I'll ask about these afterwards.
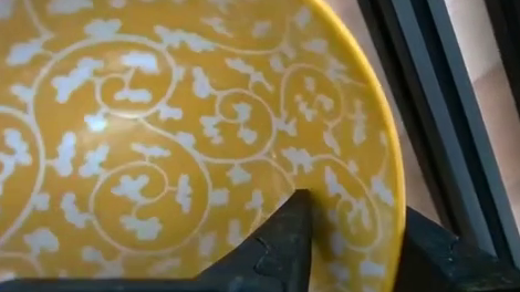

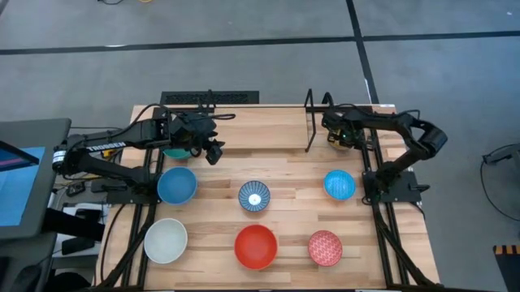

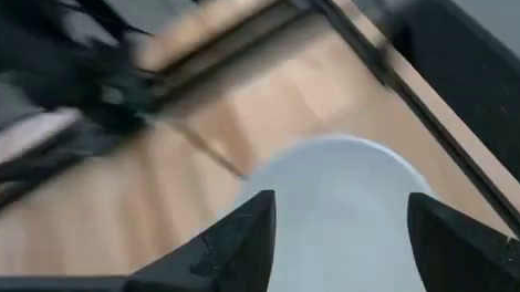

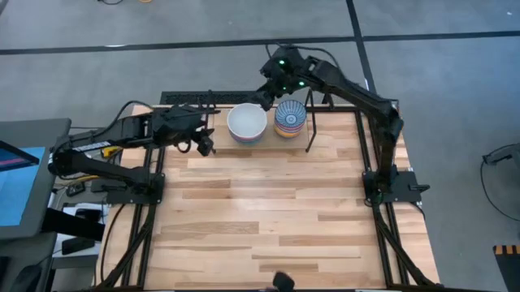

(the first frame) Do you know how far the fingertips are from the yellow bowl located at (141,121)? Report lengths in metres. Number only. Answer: 0.06
